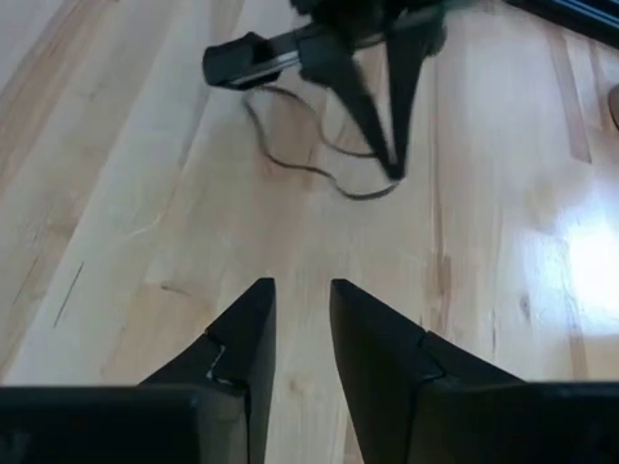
Question: Between the spot at pixel [319, 239] and the spot at pixel [400, 119], which is at greater depth?
Answer: the spot at pixel [319, 239]

Question: Which is farther away in this picture, the spot at pixel [573, 358] or the spot at pixel [329, 77]?
Answer: the spot at pixel [573, 358]

Question: I wonder if the spot at pixel [587, 23] is further away from the camera than the spot at pixel [350, 38].
Answer: yes

Question: Please report the distance between the lens and the spot at pixel [5, 257]. Measure in centimetres. A rough figure will do.
Answer: 21cm

Question: In three-dimensional space, how far apart are the spot at pixel [319, 239] and the spot at pixel [573, 358] (centimetres)? A rough figure will do.
Answer: 20cm

